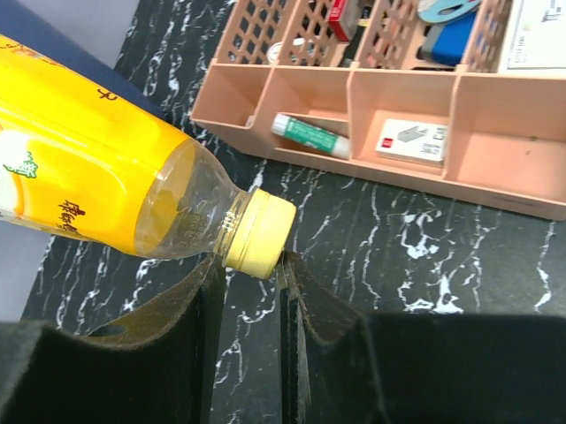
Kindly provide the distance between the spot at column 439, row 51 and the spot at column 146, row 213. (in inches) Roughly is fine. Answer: Just about 12 inches.
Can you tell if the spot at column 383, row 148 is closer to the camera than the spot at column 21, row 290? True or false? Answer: True.
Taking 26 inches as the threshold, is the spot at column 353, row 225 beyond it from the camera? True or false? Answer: False.
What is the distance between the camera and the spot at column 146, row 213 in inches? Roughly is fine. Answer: The spot at column 146, row 213 sits about 5 inches away.
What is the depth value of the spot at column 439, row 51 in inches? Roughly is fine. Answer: The camera is 13 inches from the spot at column 439, row 51.
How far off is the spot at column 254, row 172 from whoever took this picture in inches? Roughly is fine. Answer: Depth: 17 inches.
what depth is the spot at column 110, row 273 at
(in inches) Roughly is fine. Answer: Roughly 21 inches from the viewpoint.
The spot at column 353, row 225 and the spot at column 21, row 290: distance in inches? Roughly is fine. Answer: That's roughly 23 inches.
